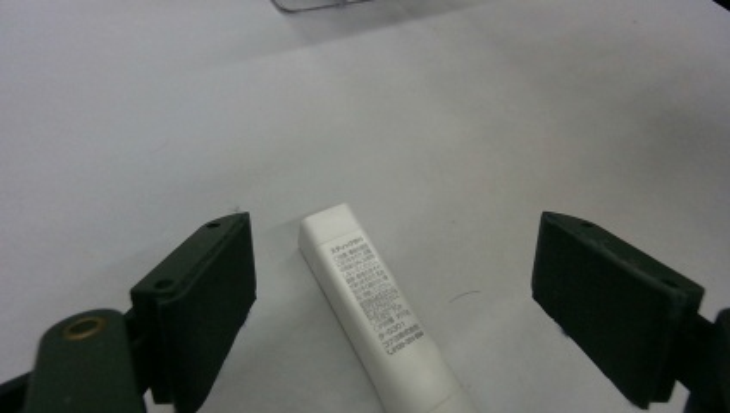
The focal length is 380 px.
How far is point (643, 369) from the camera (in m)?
0.068
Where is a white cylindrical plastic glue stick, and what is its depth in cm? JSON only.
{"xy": [412, 376], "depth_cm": 10.6}
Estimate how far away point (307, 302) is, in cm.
13.3
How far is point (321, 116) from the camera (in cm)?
18.4
